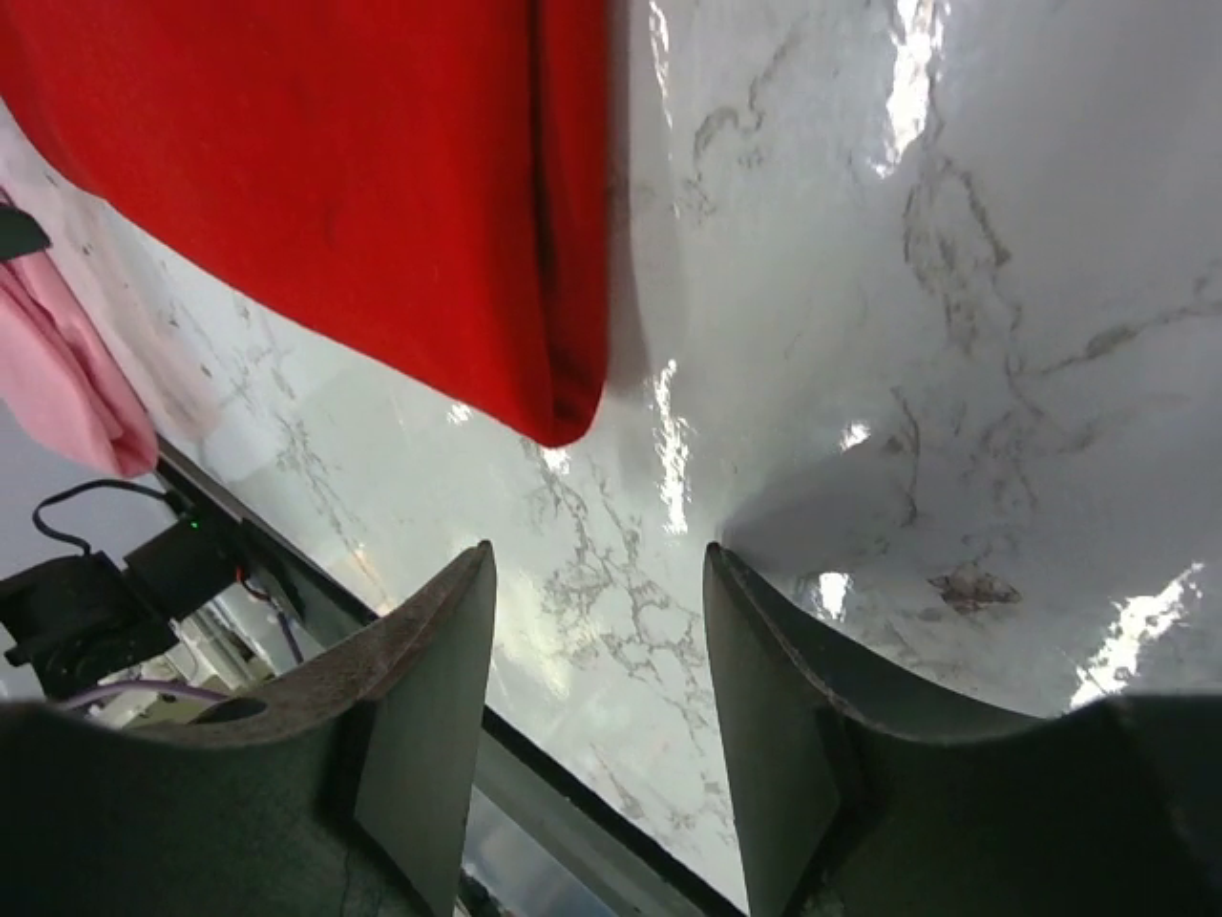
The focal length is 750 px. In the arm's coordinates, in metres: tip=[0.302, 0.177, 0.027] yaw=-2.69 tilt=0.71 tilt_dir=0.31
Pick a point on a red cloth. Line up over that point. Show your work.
Red cloth: at (384, 167)
Where the gripper would land: (653, 512)
Offset right in the picture ≈ -0.039 m
Offset up in the picture ≈ 0.071 m
Picture right, in the arm's axes = (cos(yaw), sin(yaw)) = (cos(-2.69), sin(-2.69)) = (-0.900, -0.436)
Picture up, in the arm's axes = (-sin(yaw), cos(yaw)) = (0.436, -0.900)
Move = offset right · picture right + offset up · picture up = -0.039 · (-0.900, -0.436) + 0.071 · (0.436, -0.900) = (0.066, -0.047) m
Goal = tip + move = (0.302, 0.177) + (0.066, -0.047) = (0.368, 0.130) m
Length of the move = √(0.066² + (-0.047)²) = 0.081 m
Lined up already (within 0.02 m)? 0.081 ≥ 0.02, so no
